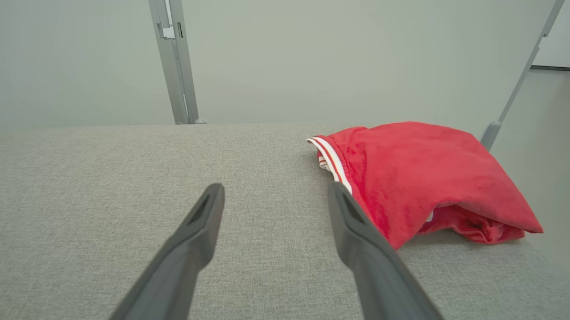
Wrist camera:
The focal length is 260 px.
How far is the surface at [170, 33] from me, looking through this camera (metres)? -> 0.63m
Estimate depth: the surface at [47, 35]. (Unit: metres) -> 0.58m
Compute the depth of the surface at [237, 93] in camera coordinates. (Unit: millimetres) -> 736mm
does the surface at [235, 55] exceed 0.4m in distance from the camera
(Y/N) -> Y
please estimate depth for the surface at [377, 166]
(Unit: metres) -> 0.28m
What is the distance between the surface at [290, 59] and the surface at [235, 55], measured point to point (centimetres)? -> 14cm
